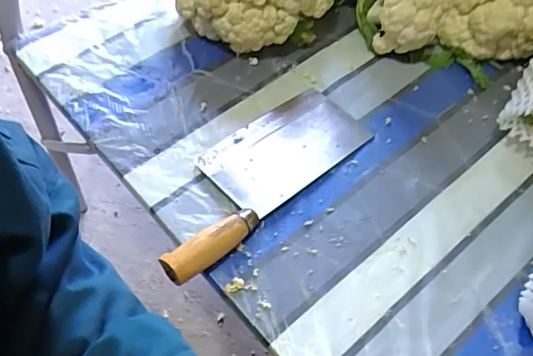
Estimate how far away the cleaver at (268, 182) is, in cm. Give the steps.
Edges: (160, 265), (347, 113)
Physical span ≈ 24.3 cm
Span in pixels = sqrt((347 - 160)^2 + (265 - 113)^2) = 241 px
Focal length ≈ 480 px
Depth = focal length * physical span / span in pixels = 480 * 24.3 / 241 = 48.4 cm
